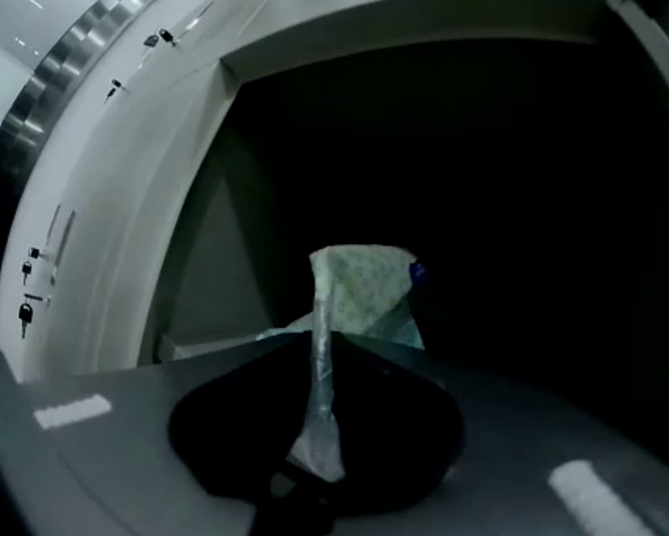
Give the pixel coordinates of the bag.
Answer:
[364, 282]

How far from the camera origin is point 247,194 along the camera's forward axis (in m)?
0.198

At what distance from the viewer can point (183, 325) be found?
6.38 inches

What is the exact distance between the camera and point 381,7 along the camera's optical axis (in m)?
0.075

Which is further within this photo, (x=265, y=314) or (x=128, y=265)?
(x=265, y=314)

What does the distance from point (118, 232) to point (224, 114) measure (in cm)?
11.1

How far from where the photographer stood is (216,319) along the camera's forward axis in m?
0.192

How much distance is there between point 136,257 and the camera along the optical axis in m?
0.121

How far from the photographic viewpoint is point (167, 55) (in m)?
0.225

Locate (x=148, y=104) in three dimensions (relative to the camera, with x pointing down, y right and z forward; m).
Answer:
(-0.164, -0.202, 0.176)

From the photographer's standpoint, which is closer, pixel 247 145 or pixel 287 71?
pixel 287 71

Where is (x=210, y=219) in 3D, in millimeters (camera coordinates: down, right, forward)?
(-34, -97, 169)

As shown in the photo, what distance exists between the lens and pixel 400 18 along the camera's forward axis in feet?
0.255

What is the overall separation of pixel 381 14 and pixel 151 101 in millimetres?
244

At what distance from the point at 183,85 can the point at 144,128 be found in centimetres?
5.6

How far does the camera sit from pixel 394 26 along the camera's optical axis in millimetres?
82

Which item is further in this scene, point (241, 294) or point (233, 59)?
point (241, 294)

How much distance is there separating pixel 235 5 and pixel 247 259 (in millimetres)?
311
